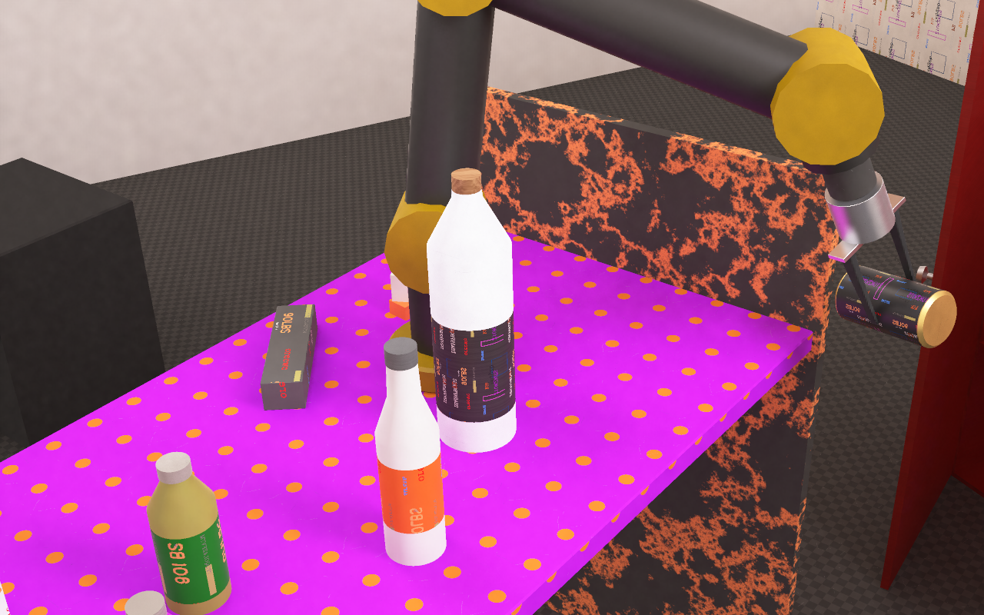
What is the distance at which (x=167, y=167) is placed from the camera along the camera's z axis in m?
3.87

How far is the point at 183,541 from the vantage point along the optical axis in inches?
42.71

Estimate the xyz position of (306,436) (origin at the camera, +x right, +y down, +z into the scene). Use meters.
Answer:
(-0.208, 0.145, 1.371)

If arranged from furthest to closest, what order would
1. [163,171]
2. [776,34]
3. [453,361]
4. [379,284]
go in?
[163,171], [379,284], [453,361], [776,34]

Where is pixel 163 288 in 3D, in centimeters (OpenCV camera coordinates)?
(-85.2, -4.9, 316.9)

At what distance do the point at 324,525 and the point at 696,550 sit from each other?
77.3cm

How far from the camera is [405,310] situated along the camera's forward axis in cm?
158.1

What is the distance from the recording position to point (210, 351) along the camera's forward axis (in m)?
1.54

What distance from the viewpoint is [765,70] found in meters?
1.19

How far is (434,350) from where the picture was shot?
1.30 meters

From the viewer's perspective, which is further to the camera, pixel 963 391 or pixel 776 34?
pixel 963 391

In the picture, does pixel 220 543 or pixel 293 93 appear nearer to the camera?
pixel 220 543

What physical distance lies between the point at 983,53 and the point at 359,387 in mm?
958

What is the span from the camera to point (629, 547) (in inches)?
75.57

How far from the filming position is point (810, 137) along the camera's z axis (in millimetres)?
1189

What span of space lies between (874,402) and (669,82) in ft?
6.79

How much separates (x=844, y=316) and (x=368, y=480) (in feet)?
1.91
